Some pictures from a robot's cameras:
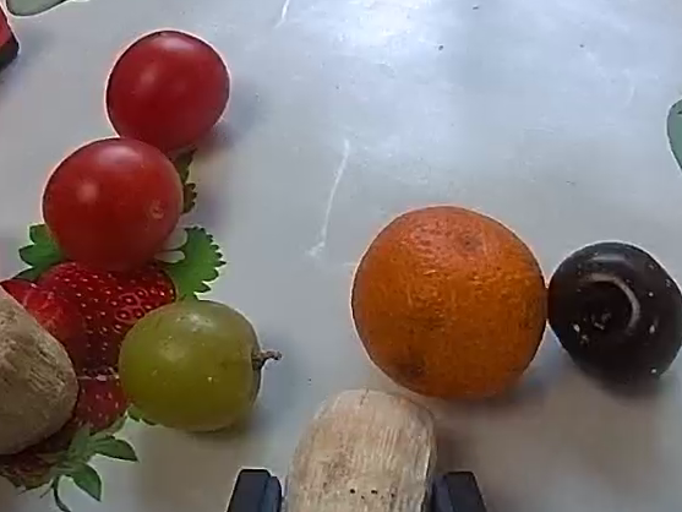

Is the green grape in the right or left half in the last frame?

left

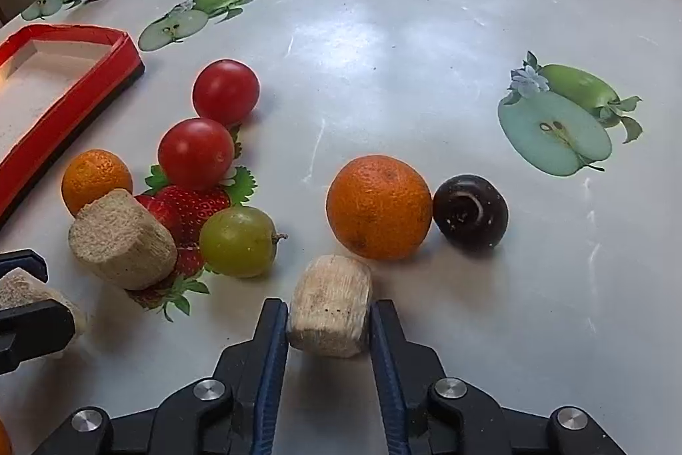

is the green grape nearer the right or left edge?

left

